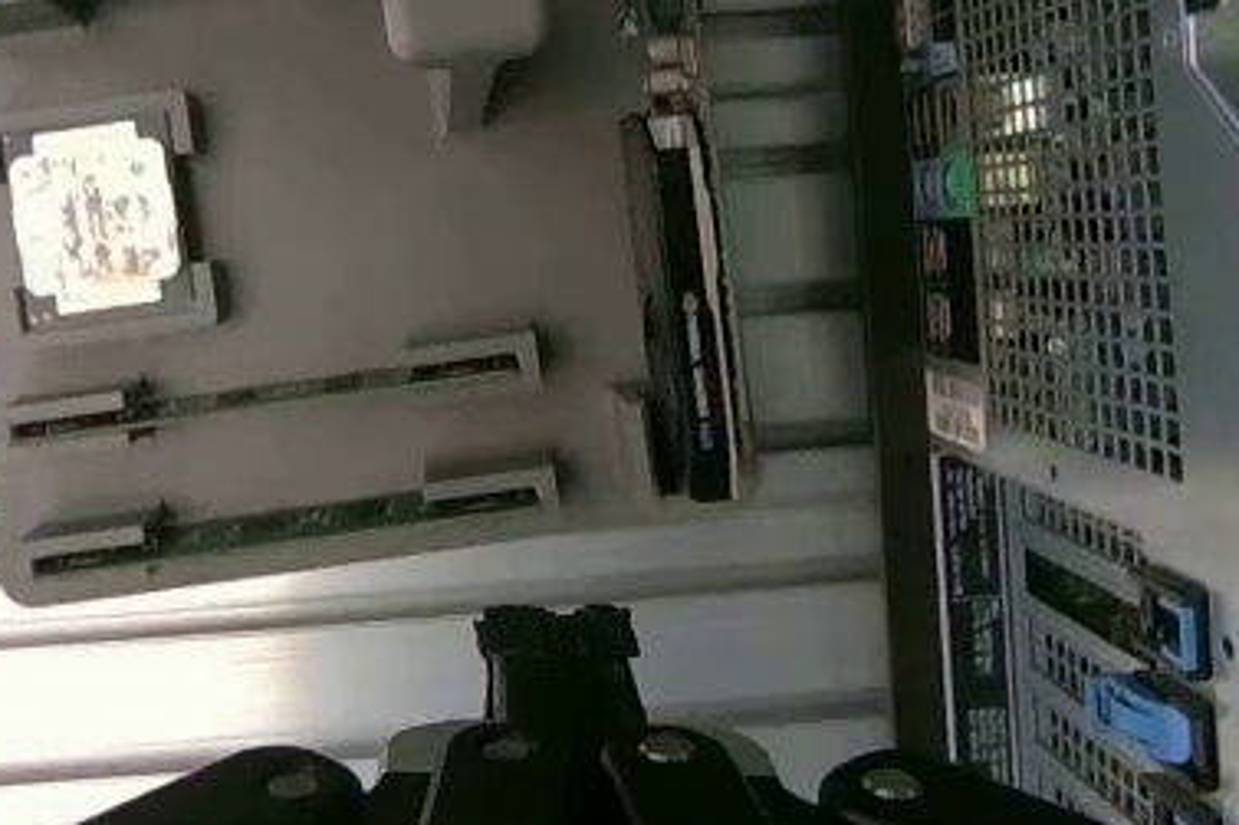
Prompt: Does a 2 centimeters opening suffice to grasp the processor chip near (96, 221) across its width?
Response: no

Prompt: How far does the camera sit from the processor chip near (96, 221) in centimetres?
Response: 34.8 centimeters

